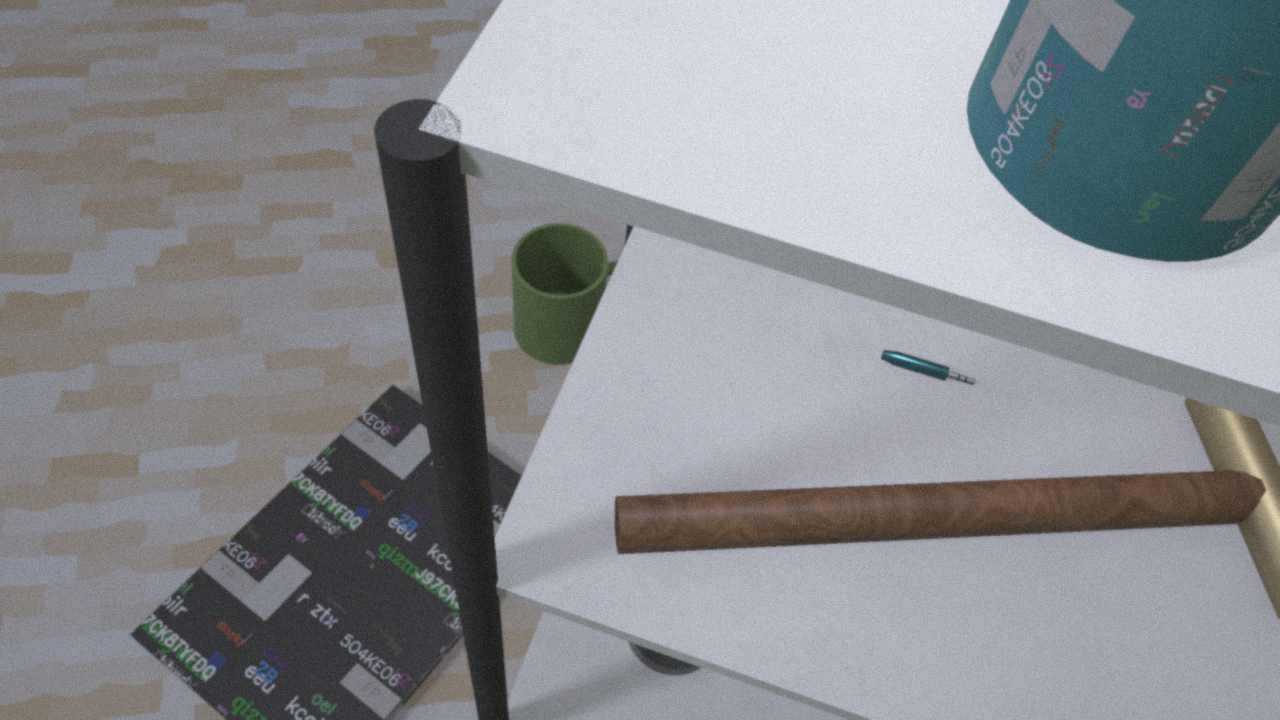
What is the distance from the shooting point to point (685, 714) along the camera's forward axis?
2.209ft

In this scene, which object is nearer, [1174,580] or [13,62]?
[1174,580]

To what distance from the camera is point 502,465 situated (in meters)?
0.756

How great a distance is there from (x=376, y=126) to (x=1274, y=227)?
0.651ft

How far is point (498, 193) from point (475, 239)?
0.186 ft

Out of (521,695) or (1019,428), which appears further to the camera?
(521,695)

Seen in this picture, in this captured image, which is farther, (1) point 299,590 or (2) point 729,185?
(1) point 299,590

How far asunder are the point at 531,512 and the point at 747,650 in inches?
4.38

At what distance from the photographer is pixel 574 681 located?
0.679 m

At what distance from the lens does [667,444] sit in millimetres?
484

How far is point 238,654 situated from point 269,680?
0.091 feet

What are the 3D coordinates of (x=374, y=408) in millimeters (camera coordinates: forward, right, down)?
(773, -199, 36)

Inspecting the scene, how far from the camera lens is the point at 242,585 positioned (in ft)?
2.264

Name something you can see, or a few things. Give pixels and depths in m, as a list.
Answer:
- book (327, 584): 0.695 m
- plug (923, 366): 0.513 m

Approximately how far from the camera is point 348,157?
928mm

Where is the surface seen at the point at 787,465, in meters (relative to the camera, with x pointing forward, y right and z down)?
(0.483, 0.069, 0.050)

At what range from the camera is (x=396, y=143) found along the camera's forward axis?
21.9cm

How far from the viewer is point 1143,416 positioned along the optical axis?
1.692 ft
